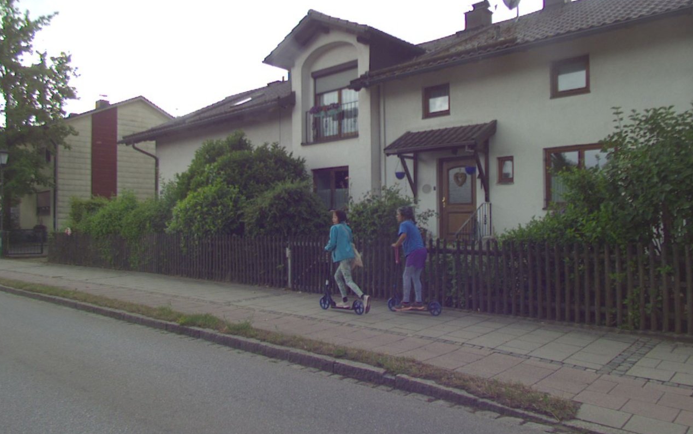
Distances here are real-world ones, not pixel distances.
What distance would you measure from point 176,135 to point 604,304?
17.4 meters

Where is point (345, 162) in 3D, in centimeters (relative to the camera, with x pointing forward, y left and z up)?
(1479, 3, 145)

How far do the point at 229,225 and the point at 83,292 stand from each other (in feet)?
10.8

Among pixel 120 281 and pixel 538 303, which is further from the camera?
pixel 120 281

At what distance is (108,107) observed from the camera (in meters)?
30.9

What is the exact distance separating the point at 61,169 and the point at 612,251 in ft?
96.5

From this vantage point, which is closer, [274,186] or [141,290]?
[141,290]

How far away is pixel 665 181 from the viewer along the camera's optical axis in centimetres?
640

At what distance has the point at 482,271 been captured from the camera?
791 cm

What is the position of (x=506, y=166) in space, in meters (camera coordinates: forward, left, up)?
(12.55, -3.65, 1.13)

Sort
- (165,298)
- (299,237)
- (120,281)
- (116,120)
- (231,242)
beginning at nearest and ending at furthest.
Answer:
(165,298) → (299,237) → (231,242) → (120,281) → (116,120)

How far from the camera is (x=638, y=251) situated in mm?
6545

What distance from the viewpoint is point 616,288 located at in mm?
6675

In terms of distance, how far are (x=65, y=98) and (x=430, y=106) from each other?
22.5 metres

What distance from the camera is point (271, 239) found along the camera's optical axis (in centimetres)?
1074

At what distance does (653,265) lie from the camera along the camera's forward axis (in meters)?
6.56

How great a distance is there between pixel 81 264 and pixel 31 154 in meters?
13.2

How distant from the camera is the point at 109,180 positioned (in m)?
31.1

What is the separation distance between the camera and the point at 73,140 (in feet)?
97.3

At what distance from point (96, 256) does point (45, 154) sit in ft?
61.3

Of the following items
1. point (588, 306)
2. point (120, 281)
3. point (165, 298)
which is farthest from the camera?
point (120, 281)

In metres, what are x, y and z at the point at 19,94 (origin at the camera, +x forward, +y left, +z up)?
(26.35, 16.22, 5.87)

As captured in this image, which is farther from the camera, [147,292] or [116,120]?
[116,120]
